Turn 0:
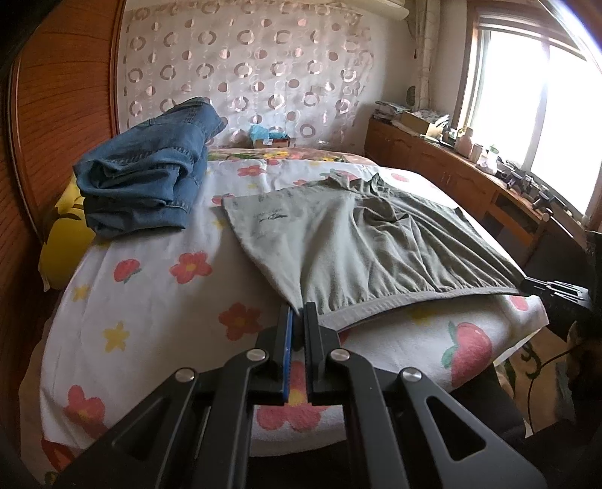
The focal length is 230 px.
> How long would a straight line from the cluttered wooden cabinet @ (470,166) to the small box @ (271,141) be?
1527 millimeters
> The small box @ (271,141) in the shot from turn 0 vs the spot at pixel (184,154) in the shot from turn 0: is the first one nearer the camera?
No
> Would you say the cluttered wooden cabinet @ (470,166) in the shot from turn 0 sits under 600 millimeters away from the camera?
No
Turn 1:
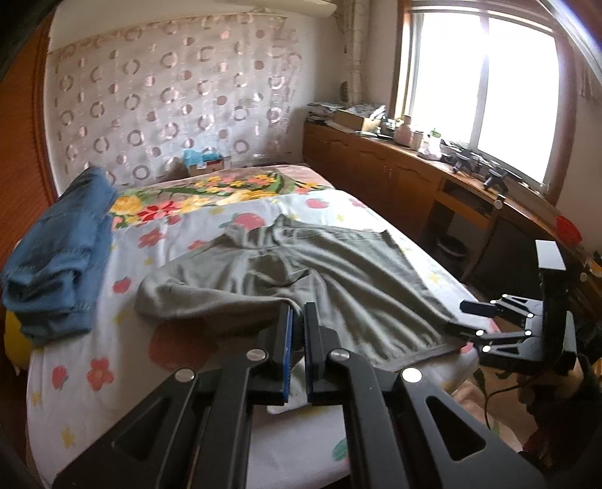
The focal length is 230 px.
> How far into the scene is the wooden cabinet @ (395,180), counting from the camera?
1387 millimeters
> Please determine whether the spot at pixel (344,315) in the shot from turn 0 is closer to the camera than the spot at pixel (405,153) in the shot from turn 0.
Yes
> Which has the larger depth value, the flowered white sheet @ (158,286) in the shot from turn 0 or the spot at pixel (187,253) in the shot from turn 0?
The spot at pixel (187,253) in the shot from turn 0
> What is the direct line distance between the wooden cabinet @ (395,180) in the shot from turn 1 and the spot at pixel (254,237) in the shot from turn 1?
1322 millimeters
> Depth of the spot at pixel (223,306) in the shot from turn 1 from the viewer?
199 millimeters
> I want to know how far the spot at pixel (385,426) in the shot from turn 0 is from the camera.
44 millimeters
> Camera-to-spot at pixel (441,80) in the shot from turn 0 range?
1377 millimeters
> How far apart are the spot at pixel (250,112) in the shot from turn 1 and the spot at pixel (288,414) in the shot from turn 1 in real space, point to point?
2116 millimeters
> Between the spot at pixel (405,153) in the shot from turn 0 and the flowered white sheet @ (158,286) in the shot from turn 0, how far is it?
1970 millimeters
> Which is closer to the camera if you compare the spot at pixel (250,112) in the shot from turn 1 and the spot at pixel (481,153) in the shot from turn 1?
The spot at pixel (481,153) in the shot from turn 1
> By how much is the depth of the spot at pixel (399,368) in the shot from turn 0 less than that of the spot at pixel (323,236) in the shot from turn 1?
222 millimeters
